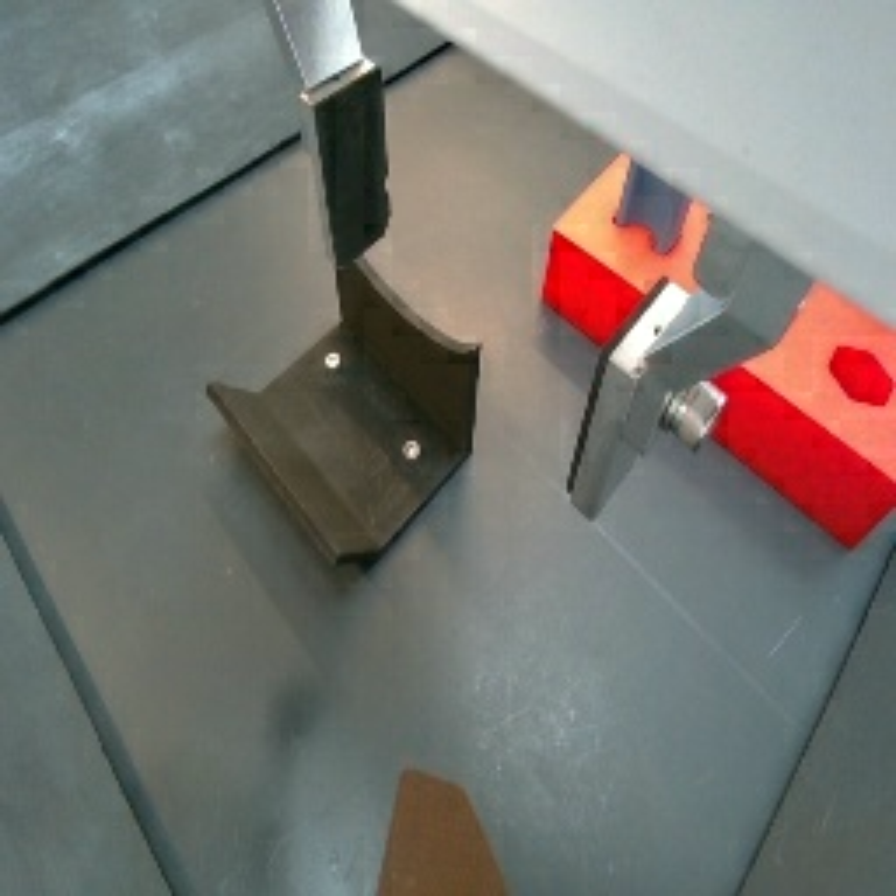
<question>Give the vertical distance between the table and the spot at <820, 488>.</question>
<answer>The spot at <820, 488> is 1.9 cm above the table.</answer>
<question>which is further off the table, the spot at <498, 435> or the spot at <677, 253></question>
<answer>Of the spot at <498, 435> and the spot at <677, 253>, the spot at <677, 253> is higher.</answer>
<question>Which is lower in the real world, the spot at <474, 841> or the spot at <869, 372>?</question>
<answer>The one that's lower is the spot at <869, 372>.</answer>
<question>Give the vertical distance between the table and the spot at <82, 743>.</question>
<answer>The spot at <82, 743> is 1.7 cm above the table.</answer>
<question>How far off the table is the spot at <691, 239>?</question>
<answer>Measured up from the table, the spot at <691, 239> is at 5.1 cm.</answer>
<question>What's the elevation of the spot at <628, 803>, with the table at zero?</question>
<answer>Measured up from the table, the spot at <628, 803> is at 0.0 cm.</answer>
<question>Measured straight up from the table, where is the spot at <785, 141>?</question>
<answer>The spot at <785, 141> is 24.9 cm above the table.</answer>
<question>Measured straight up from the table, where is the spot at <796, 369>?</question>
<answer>The spot at <796, 369> is 4.9 cm above the table.</answer>
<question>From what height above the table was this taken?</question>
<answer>The lens's height over the table is 28.3 cm.</answer>
